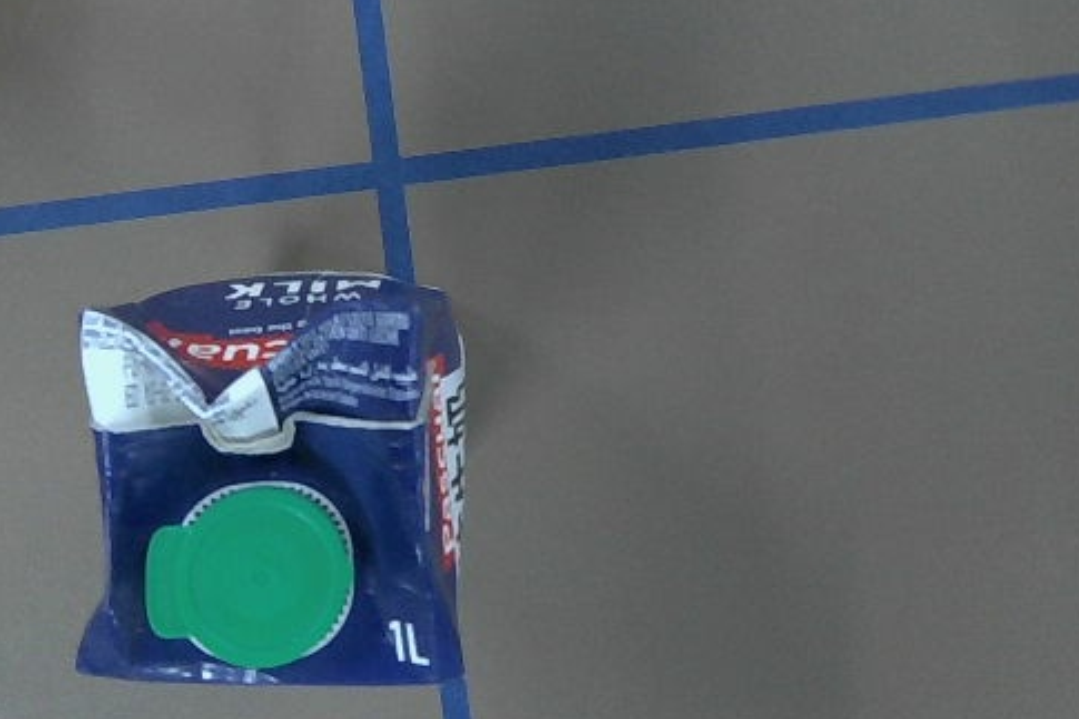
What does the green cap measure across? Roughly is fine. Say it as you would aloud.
Thirty-seven millimetres.
